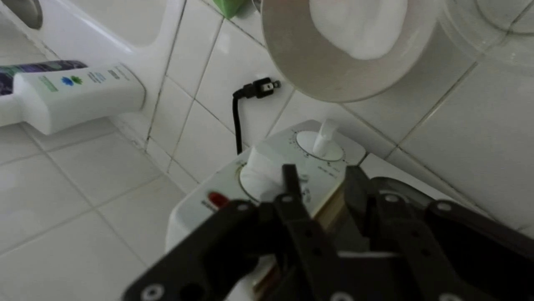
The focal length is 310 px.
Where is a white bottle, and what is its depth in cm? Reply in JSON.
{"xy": [58, 99], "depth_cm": 34.8}
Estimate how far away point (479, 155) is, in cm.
24.6
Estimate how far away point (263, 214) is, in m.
0.125
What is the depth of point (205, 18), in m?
0.347
